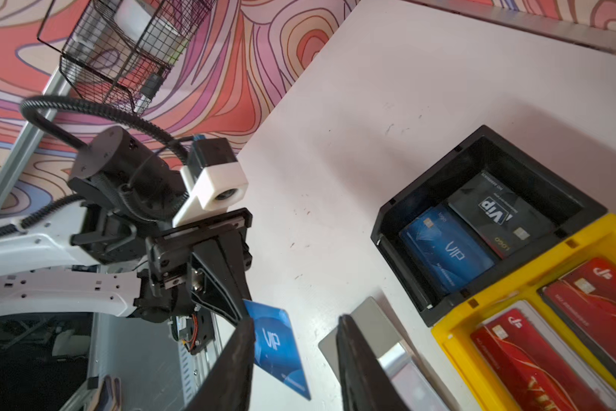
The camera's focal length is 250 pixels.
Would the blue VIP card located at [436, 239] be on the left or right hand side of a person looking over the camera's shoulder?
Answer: Right
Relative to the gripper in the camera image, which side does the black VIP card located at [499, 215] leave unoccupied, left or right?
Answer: Left
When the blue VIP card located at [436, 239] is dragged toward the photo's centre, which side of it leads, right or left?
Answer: Left
